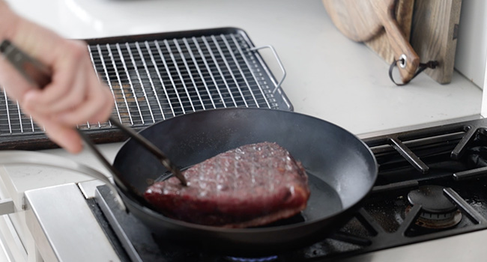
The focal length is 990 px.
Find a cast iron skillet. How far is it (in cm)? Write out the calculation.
Pixel: (239, 129)
Endpoints: (113, 165), (376, 176)
Size in the image = sqrt((376 - 113)^2 + (176 - 165)^2) = 263 px
Actual size: about 31.5 cm
Distance from the camera = focal length * actual size / size in the image = 990 * 31.5 / 263 = 118.6 cm
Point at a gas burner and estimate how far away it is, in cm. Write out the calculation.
Pixel: (434, 208)
Endpoints: (411, 191), (455, 224)
Size in the image = sqrt((455 - 411)^2 + (224 - 191)^2) = 55 px
Actual size: about 6.6 cm
Distance from the camera = focal length * actual size / size in the image = 990 * 6.6 / 55 = 118.8 cm
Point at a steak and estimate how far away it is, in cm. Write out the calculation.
Pixel: (235, 189)
Endpoints: (148, 200), (307, 178)
Size in the image = sqrt((307 - 148)^2 + (200 - 178)^2) = 161 px
Actual size: about 17.2 cm
Distance from the camera = focal length * actual size / size in the image = 990 * 17.2 / 161 = 105.8 cm
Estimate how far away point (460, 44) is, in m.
1.588
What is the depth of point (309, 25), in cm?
183.0
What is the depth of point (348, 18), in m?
1.725
